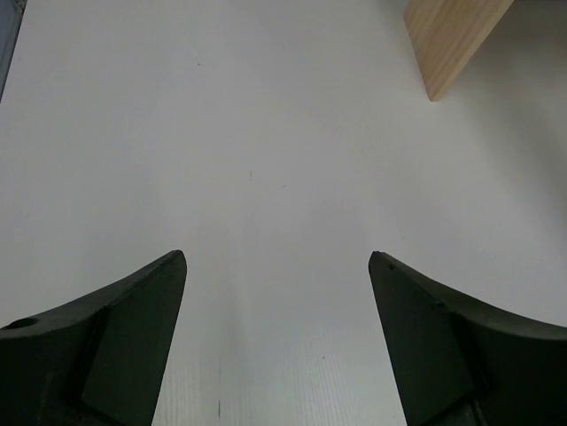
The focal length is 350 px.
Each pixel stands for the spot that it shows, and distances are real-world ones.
how far is it the spot at (126, 206) to the spot at (535, 228) -> 55.3 cm
what depth is the spot at (424, 125) at -> 53.2 cm
Could you figure out which of the spot at (126, 206) and the spot at (245, 51) is farther away? -> the spot at (245, 51)
please estimate depth for the spot at (535, 312) -> 43.1 cm
the depth at the spot at (81, 287)? -> 38.5 cm
Depth reading at the spot at (535, 228)? -> 48.1 cm
How much distance separates the camera from the spot at (324, 230)? -> 44.4 cm
How far is the spot at (535, 312) located from the spot at (81, 287)? -> 54.9 cm
